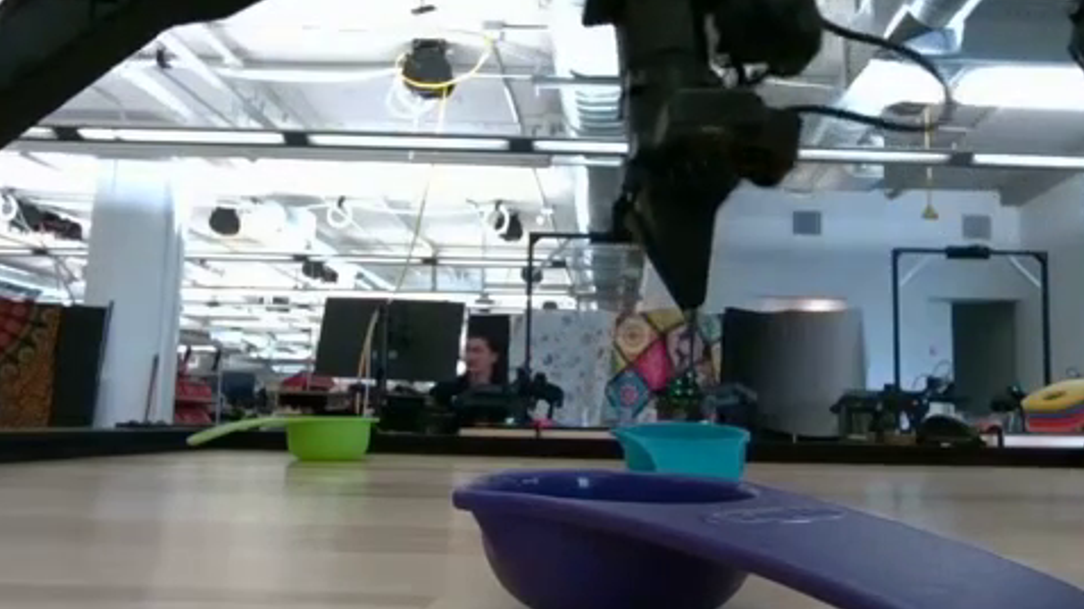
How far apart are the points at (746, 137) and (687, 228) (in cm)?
6.4
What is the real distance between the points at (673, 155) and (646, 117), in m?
0.035
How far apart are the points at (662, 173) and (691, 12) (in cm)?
10.7
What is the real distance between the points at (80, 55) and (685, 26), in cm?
34.4
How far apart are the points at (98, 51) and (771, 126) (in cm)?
37.6
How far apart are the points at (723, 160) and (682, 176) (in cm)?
2.9
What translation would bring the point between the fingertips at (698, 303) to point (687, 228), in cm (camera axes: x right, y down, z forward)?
-0.8, -4.5, -1.1
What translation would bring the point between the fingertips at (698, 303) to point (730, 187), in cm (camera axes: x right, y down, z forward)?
1.8, -6.9, -1.5
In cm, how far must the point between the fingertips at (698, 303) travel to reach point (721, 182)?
7.5
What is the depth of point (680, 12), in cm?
46.7
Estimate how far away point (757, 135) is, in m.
0.408
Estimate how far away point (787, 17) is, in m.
0.480
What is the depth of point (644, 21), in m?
0.463
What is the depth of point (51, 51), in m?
0.392
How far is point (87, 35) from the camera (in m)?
0.400
